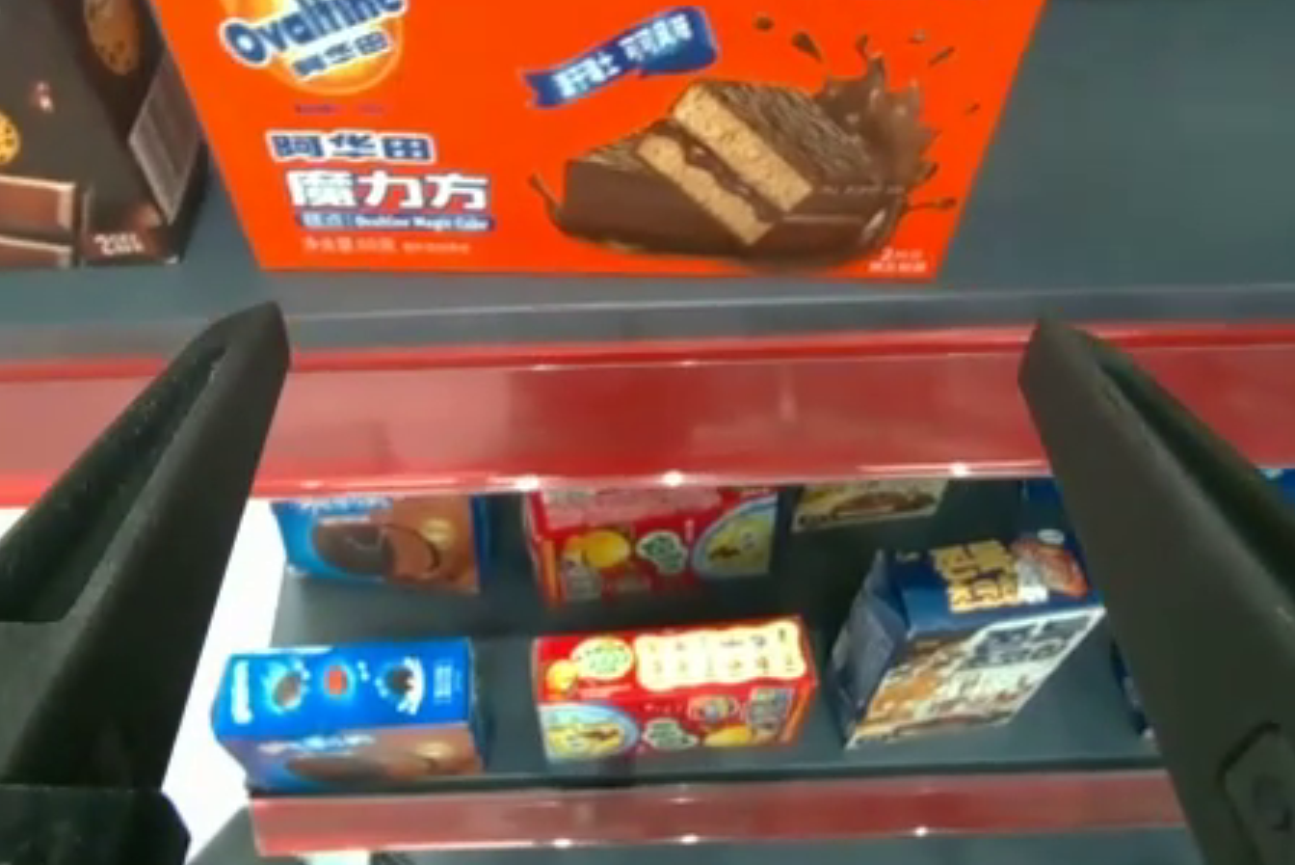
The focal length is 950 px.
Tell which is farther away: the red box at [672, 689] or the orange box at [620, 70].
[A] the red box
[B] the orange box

[A]

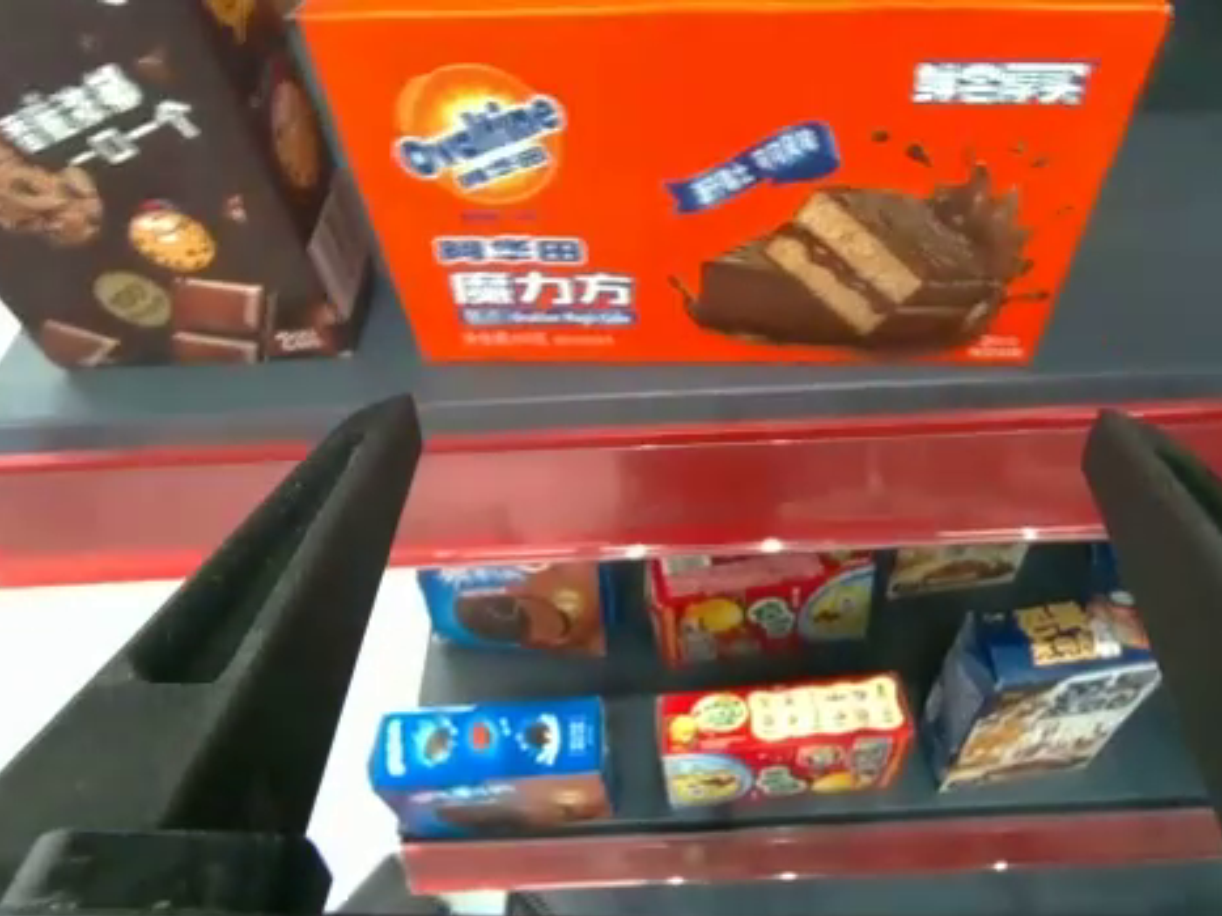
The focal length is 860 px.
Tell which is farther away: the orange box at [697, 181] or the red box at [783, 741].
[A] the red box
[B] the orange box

[A]

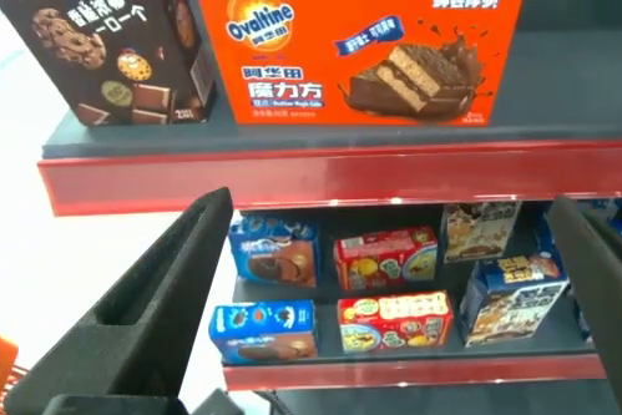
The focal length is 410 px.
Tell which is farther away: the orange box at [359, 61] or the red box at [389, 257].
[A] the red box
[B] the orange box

[A]

